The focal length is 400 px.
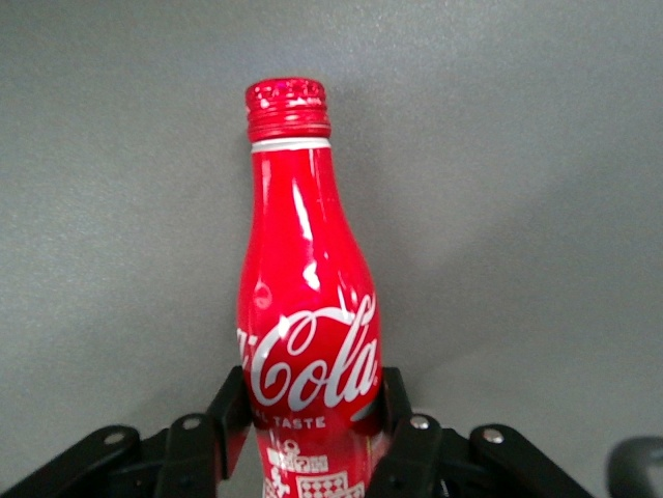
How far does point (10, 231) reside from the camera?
0.526 ft

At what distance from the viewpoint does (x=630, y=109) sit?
0.170 m

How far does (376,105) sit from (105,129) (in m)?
0.109

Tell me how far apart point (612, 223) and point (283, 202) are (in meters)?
0.151

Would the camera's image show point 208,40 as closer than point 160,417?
Yes

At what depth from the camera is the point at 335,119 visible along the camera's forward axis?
0.532ft

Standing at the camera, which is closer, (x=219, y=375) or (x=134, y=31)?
(x=134, y=31)

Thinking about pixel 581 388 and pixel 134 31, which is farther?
pixel 581 388

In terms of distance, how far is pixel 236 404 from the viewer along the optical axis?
4.96 inches

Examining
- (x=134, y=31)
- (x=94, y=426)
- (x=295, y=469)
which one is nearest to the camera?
(x=295, y=469)

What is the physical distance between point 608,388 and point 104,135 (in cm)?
25.1

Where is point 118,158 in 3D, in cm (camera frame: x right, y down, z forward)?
(-8.7, -3.7, 15.9)

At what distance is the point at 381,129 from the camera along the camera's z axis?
0.538 feet

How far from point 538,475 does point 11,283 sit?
0.646 feet

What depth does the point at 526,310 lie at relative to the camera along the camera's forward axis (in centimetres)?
18.0

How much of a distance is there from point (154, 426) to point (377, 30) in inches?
7.63

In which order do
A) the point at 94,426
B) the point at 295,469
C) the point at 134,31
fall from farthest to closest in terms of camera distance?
the point at 94,426 > the point at 134,31 > the point at 295,469

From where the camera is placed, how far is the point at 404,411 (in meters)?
0.114

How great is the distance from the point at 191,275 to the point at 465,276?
0.118 metres

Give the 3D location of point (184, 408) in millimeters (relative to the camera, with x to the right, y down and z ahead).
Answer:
(-67, 70, 176)

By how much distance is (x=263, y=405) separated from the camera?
12.7cm

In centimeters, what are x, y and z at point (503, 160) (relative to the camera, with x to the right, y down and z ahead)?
(7.2, -3.8, 17.0)

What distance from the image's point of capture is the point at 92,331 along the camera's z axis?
169 millimetres
